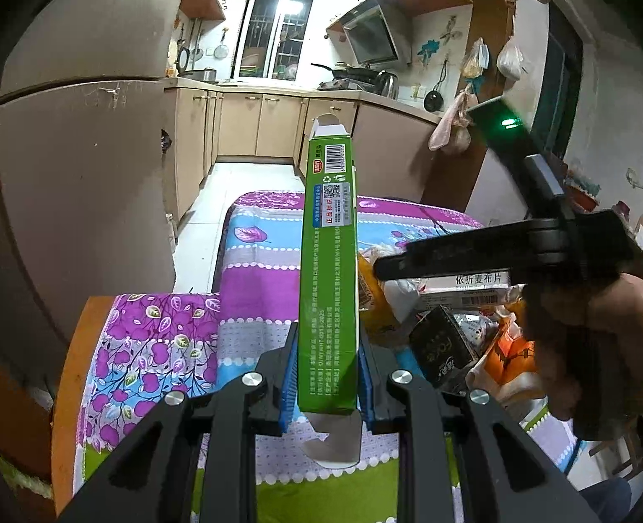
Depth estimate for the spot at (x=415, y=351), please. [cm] 20.3 cm
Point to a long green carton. (x=330, y=259)
